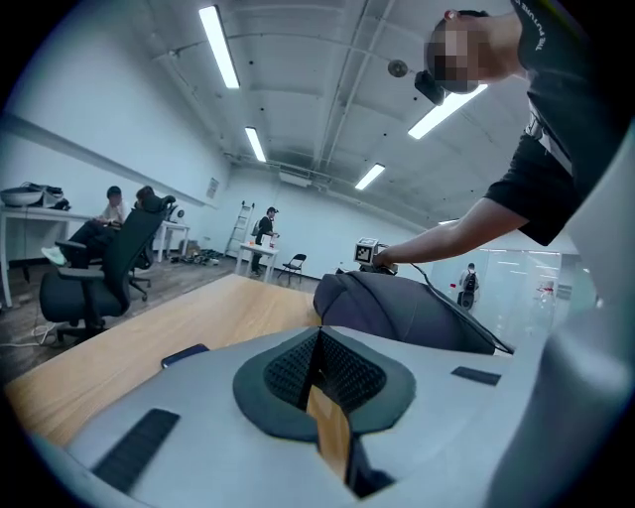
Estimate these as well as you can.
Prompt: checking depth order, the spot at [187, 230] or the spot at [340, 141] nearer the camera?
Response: spot at [187, 230]

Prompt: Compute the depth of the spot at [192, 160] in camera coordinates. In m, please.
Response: 2.5

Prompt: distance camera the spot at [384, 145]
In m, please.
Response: 2.8

